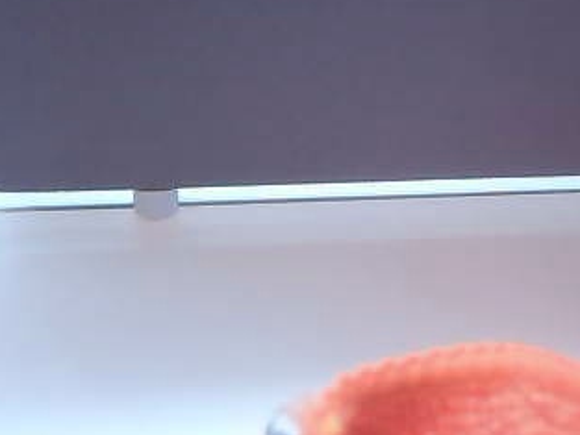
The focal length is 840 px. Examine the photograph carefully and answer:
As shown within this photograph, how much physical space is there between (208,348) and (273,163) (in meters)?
0.10

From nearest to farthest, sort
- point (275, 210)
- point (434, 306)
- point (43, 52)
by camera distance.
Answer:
point (43, 52), point (434, 306), point (275, 210)

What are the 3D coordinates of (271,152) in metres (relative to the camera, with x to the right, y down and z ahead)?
(-0.010, -0.034, 0.441)

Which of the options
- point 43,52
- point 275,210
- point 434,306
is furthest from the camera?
point 275,210

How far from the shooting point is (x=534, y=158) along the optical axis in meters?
0.46

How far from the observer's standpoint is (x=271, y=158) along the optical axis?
0.44 metres

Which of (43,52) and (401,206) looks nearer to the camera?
(43,52)

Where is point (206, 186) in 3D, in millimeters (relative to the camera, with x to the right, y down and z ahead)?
(-44, -17, 454)

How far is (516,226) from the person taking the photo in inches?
18.60

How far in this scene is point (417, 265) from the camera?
449mm

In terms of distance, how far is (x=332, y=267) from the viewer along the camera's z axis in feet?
1.47

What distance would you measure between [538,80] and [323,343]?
6.80 inches

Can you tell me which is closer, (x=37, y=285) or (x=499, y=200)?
(x=37, y=285)

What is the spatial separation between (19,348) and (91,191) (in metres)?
0.11

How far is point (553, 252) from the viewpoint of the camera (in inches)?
18.06

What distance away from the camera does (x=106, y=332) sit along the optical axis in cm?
41.2

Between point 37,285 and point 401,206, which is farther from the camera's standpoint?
point 401,206

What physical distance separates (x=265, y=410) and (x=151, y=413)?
0.05 meters

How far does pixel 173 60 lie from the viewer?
1.296 feet

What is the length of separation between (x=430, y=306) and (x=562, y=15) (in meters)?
0.16

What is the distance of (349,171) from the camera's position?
0.46 metres

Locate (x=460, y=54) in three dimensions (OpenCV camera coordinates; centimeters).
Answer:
(8.4, -8.1, 40.5)

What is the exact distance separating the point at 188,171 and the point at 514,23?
183mm
